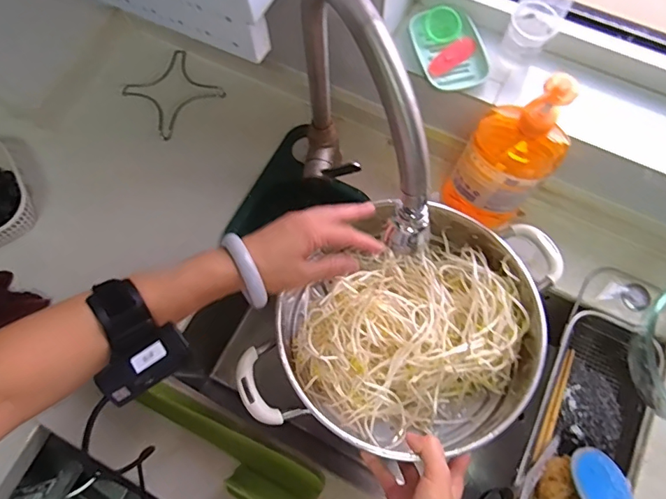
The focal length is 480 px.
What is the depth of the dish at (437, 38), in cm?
62.1
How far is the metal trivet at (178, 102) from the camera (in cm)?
80.0
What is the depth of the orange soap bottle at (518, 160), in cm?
58.1
